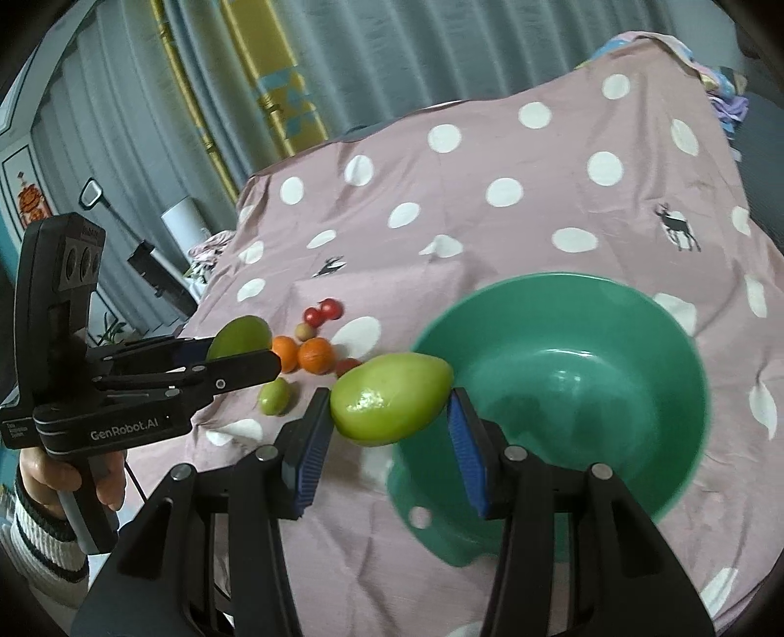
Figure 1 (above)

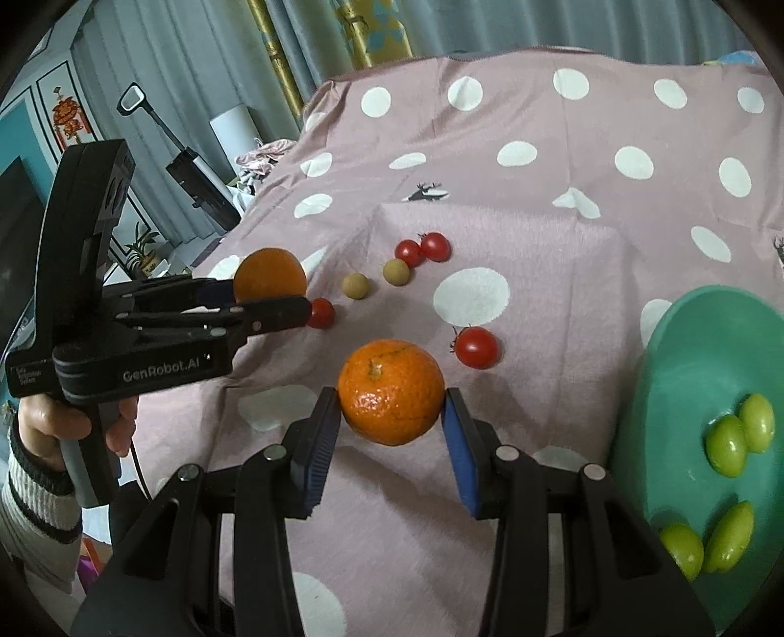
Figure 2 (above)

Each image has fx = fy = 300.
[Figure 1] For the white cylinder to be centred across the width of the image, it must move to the right.
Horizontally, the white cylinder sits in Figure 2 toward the left.
